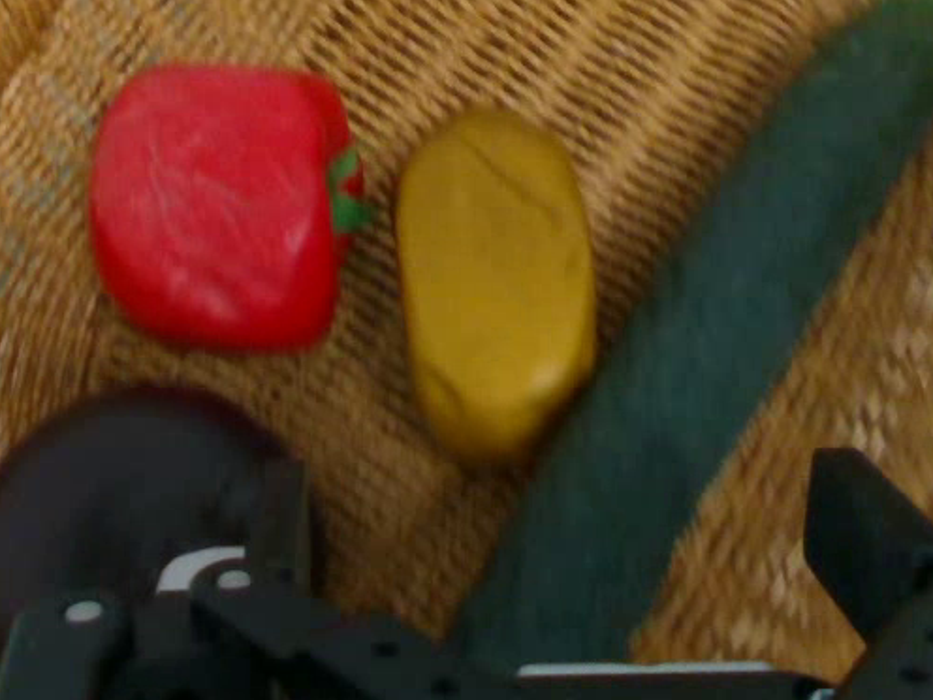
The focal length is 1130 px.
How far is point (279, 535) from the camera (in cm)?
15.2
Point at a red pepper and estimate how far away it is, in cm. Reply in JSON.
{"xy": [222, 209], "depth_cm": 26.9}
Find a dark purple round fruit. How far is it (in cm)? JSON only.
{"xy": [110, 499], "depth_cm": 25.0}
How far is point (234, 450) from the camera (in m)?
0.258
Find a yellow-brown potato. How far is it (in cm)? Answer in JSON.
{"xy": [493, 283], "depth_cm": 27.4}
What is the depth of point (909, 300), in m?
0.317
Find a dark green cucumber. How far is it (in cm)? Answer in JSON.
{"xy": [710, 360], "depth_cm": 27.6}
